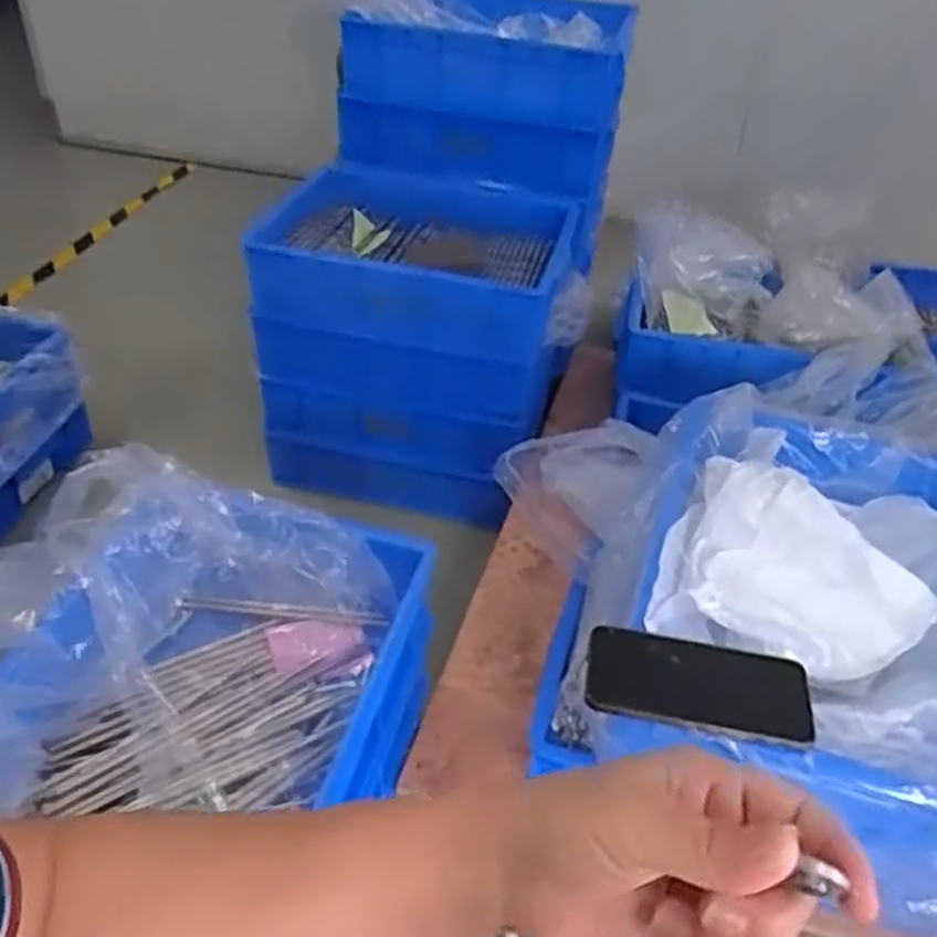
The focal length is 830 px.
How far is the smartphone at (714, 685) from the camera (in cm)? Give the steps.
Opposite edges: (587, 665), (811, 704)
True size across the line of sight: about 16.9 cm
Size in the image = sqrt((811 - 587)^2 + (704 - 665)^2) = 227 px
Depth = focal length * true size / size in the image = 830 * 16.9 / 227 = 61.8 cm
